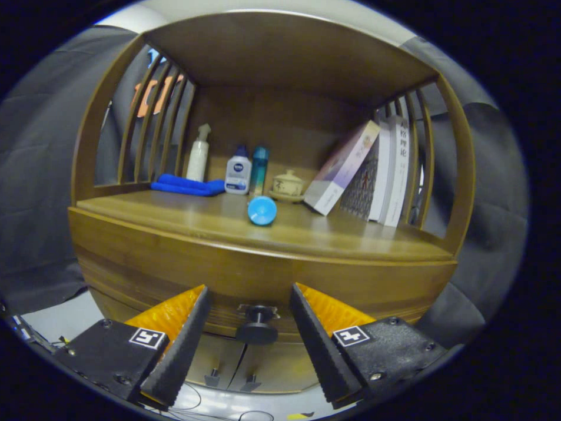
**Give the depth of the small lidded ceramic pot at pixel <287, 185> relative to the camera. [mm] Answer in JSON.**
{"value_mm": 410}

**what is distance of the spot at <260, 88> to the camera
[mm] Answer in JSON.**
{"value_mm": 435}

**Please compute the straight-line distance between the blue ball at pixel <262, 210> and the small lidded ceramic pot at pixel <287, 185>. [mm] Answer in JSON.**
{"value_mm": 227}

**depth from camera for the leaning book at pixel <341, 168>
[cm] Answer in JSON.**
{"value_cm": 32.6}

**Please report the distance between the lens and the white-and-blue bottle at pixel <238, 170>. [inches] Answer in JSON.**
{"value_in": 17.2}

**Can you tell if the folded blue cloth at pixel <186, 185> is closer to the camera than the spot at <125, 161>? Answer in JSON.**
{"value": false}

